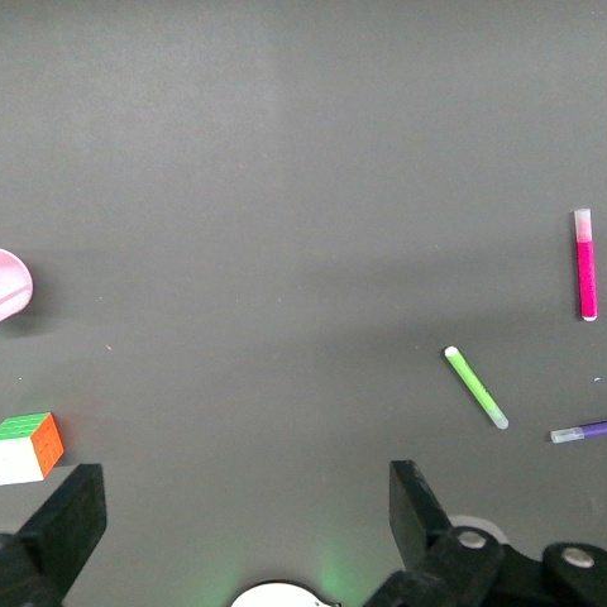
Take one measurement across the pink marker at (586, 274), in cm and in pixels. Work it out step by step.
Actual span ≈ 13.1 cm
Edge pixels: (582, 209), (590, 320)
Apparent span = √((590 − 582)² + (320 − 209)²) = 111 px
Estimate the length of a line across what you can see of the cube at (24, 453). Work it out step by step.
Actual span ≈ 8.4 cm
Edge pixels: (13, 417), (32, 480)
Apparent span = √((32 − 13)² + (480 − 417)²) = 66 px
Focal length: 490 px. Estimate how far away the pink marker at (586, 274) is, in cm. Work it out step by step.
Depth = focal length × actual span ÷ apparent span = 490 × 13.1 ÷ 111 = 57.8 cm
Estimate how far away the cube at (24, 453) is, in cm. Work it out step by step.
Depth = focal length × actual span ÷ apparent span = 490 × 8.4 ÷ 66 = 62.4 cm
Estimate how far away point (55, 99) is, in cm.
51.2
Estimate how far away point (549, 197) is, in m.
0.539
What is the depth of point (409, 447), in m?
0.634
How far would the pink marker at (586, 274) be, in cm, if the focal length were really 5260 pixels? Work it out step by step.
Depth = focal length × actual span ÷ apparent span = 5260 × 13.1 ÷ 111 = 620.8 cm
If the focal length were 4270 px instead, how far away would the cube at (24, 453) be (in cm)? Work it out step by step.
Depth = focal length × actual span ÷ apparent span = 4270 × 8.4 ÷ 66 = 543.5 cm
